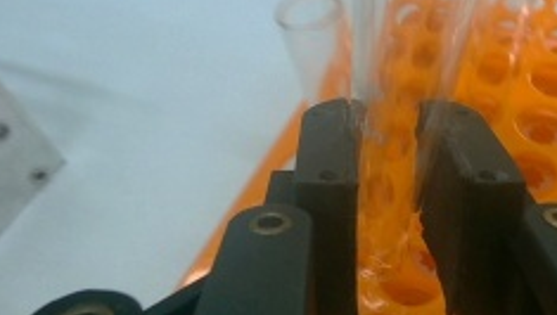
Prompt: What's the depth to the spot at pixel column 539, row 190? Tell me briefly.
Response: Somewhere near 14.8 cm.

Prompt: What's the depth to the spot at pixel column 316, row 200? Tell me briefly.
Response: Somewhere near 7.8 cm.

Prompt: What's the depth to the spot at pixel column 50, row 74? Tell me briefly.
Response: Somewhere near 31.7 cm.

